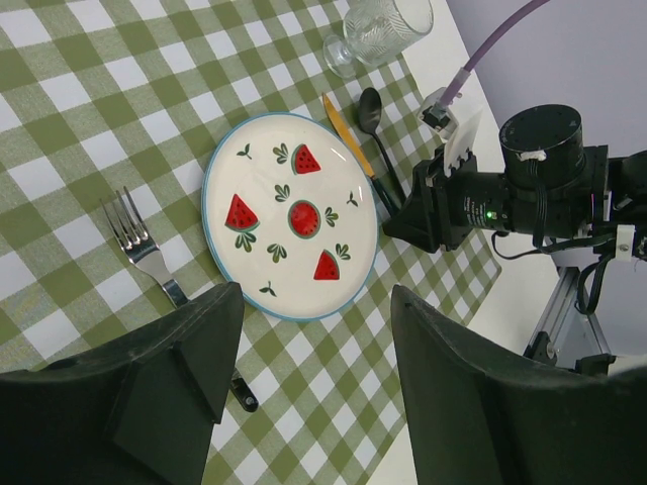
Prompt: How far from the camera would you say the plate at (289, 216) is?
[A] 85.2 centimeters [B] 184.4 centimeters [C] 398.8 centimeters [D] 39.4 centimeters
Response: D

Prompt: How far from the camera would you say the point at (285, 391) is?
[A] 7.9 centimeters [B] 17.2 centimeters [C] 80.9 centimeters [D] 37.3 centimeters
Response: D

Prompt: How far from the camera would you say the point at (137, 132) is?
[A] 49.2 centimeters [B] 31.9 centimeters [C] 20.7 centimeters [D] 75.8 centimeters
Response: B

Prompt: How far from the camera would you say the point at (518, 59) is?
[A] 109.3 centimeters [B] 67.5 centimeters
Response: B

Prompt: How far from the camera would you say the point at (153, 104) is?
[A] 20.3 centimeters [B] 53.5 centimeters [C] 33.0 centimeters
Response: C

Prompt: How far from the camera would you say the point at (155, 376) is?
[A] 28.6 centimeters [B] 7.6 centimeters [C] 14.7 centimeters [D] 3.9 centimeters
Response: B

